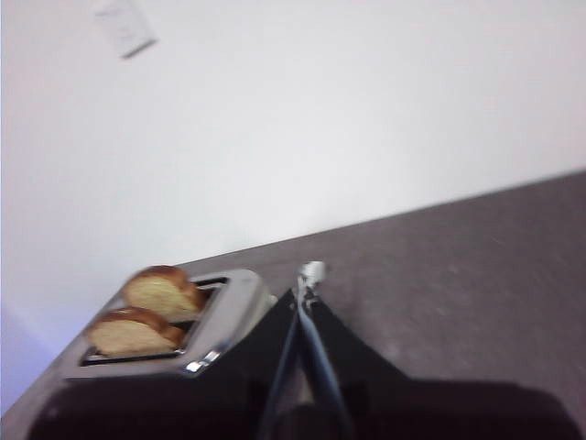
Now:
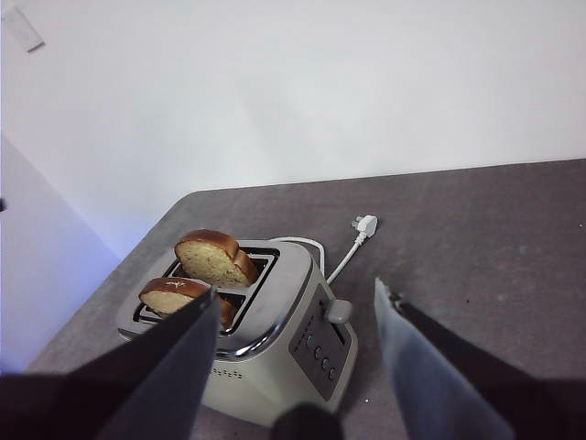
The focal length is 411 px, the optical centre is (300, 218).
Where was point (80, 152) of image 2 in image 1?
[22, 244]
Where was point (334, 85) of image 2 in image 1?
[273, 151]
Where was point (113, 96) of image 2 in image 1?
[62, 181]
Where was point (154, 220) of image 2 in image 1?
[99, 310]
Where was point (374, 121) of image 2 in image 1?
[312, 180]
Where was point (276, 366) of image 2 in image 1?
hidden
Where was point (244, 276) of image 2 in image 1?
[194, 306]
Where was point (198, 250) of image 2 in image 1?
[147, 287]
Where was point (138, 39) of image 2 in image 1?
[89, 125]
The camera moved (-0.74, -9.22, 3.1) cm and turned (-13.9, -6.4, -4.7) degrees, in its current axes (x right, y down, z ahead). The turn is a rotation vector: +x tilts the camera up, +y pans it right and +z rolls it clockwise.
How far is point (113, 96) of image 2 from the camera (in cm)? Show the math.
In image 1: (62, 181)
Lens distortion: small
Without the rotation = (62, 181) rotated by (13.9, 6.4, 4.7) degrees = (116, 63)
Shift in y = 63 - 96 = -33 px
Pixels from centre = 63 - 218 = -155 px
Depth = (focal length * move down - pixels from centre * move ahead) / shift = (411 * (-9.22) - (-155) * 3.1) / (-33) = (-3789.42 - (-480.5)) / (-33) = -3308.92 / (-33) = 100.3 cm
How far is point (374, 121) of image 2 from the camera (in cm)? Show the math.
In image 1: (312, 180)
Lens distortion: small
Without the rotation = (312, 180) rotated by (13.9, 6.4, 4.7) degrees = (368, 77)
Shift in y = 77 - 121 = -44 px
Pixels from centre = 77 - 218 = -141 px
Depth = (focal length * move down - pixels from centre * move ahead) / shift = (411 * (-9.22) - (-141) * 3.1) / (-44) = (-3789.42 - (-437.1)) / (-44) = -3352.32 / (-44) = 76.2 cm
